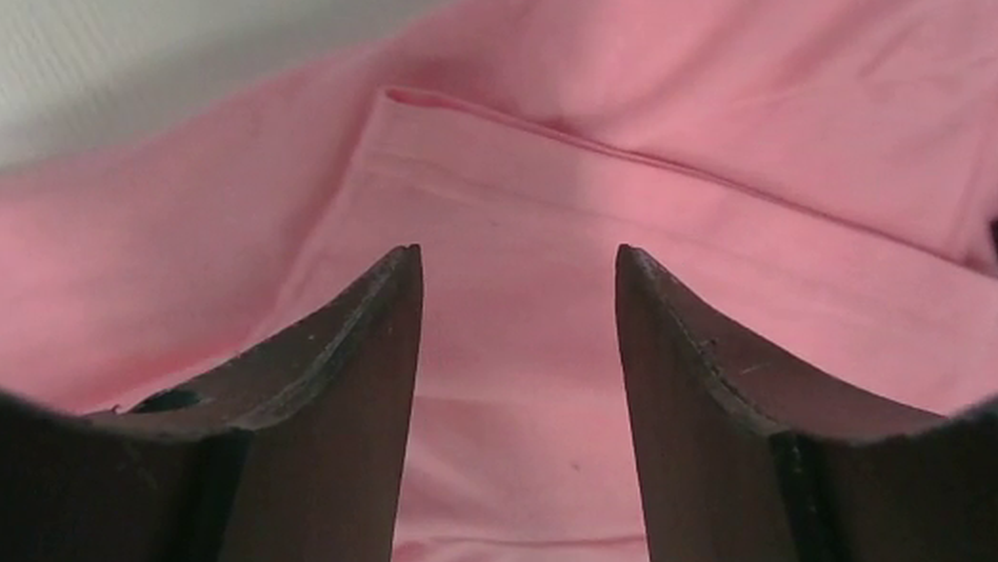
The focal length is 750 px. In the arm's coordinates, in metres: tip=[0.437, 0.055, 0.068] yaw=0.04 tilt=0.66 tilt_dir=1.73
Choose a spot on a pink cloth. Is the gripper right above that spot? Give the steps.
Pink cloth: at (791, 84)
Going straight down, the gripper lands at: (536, 201)
Gap right in the picture ≈ 0.063 m
Gap up in the picture ≈ 0.030 m
Picture right, in the arm's axes = (cos(yaw), sin(yaw)) = (cos(0.04), sin(0.04)) = (0.999, 0.040)
Picture up, in the arm's axes = (-sin(yaw), cos(yaw)) = (-0.040, 0.999)
Move = gap right · picture right + gap up · picture up = 0.063 · (0.999, 0.040) + 0.030 · (-0.040, 0.999) = (0.062, 0.032) m
New position = tip + move = (0.437, 0.055) + (0.062, 0.032) = (0.499, 0.087) m
Length of the move = √(0.062² + 0.032²) = 0.070 m
Lined up (within 0.02 m)? 0.070 ≥ 0.02, so no
